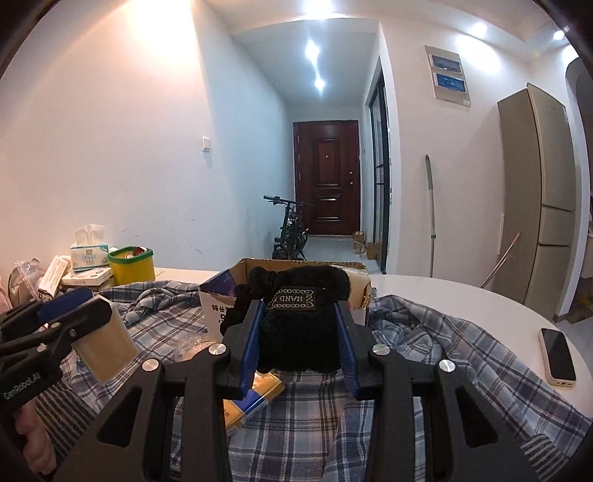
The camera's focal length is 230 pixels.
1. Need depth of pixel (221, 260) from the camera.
approx. 160.1 cm
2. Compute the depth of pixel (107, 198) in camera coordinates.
approx. 64.1 cm
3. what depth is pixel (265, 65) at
approx. 200.6 cm
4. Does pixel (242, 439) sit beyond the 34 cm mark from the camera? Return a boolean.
false
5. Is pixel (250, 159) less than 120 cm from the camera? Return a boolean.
false
